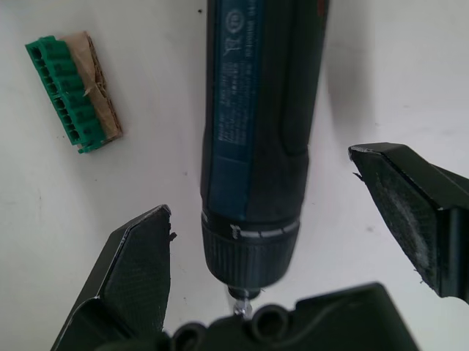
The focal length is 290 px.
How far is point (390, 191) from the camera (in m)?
0.08
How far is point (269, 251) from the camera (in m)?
0.10
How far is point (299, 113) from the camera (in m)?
0.08
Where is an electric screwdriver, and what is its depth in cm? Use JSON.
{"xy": [264, 43], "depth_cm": 7.5}
